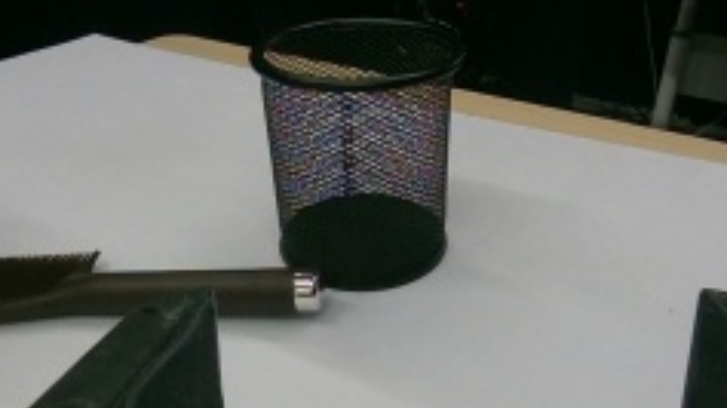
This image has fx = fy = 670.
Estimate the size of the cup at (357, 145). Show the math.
Actual size ≈ 12.6 cm
Edge pixels: (357, 19), (357, 289)
Size in the image = 289 - 19 = 270 px
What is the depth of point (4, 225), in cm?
35.1
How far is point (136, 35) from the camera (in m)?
1.57
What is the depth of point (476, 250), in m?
0.33
